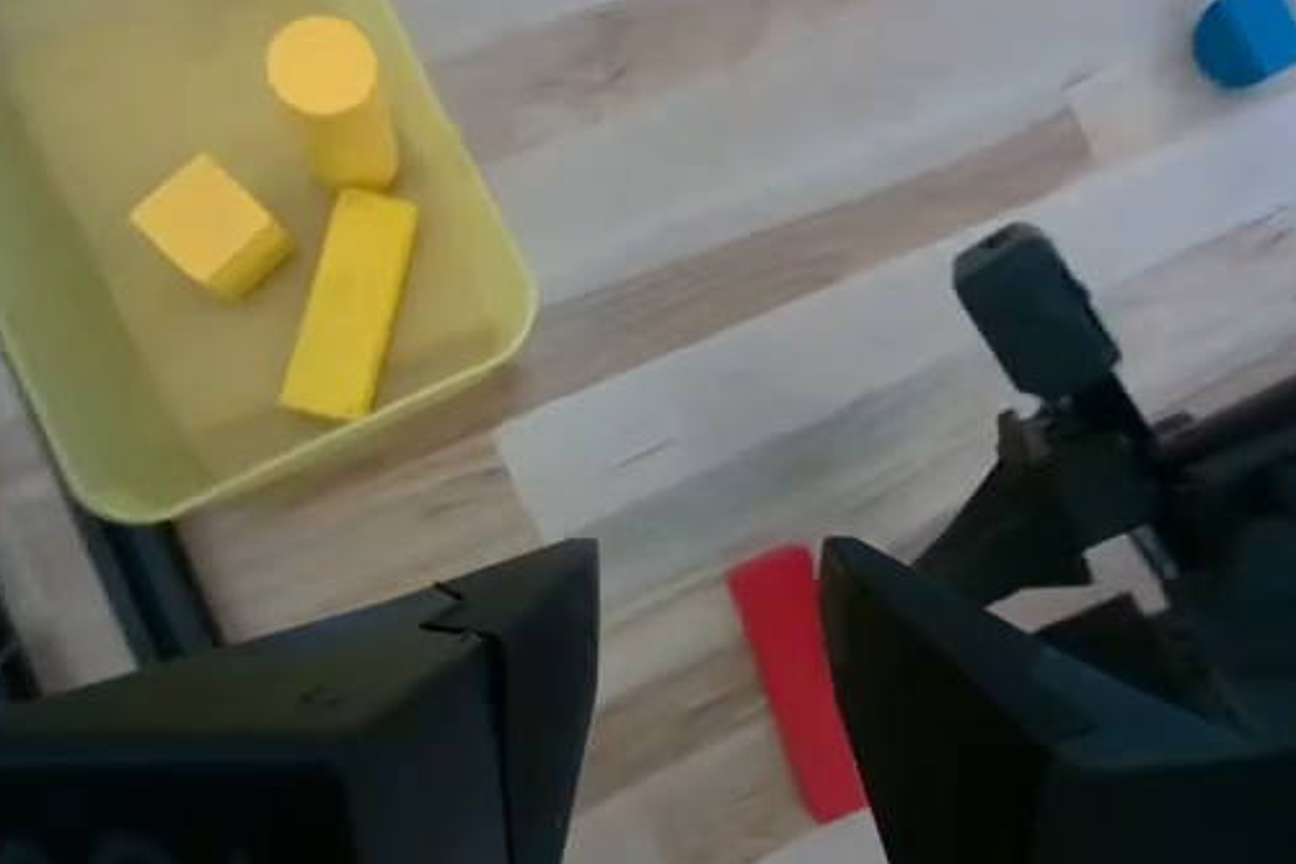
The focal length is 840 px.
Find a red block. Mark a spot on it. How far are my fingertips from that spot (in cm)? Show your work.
Where the fingertips would meet: at (711, 580), depth ≈ 11.0 cm
Red block: at (772, 580), depth ≈ 30.2 cm
Forward = object depth − fingertip depth = 30.2 − 11.0 = 19.2 cm
Right of the fingertips ≈ 3.9 cm
Down from the fingertips ≈ 3.4 cm
Distance = √(forward² + right² + down²) = √(19.2² + 3.9² + 3.4²) = 19.9 cm
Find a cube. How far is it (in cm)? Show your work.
Position in the image: (208, 226)
Edges: (178, 265), (247, 195)
Span in pixels = √((247 − 178)² + (265 − 195)²) = 98 px
Real span ≈ 2.9 cm
Distance = focal length × real span ÷ span in pixels = 840 × 2.9 ÷ 98 = 24.9 cm
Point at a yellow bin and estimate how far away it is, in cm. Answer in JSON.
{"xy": [65, 71], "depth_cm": 27.7}
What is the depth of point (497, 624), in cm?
7.1
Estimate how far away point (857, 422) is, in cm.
31.4
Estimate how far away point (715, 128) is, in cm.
31.6
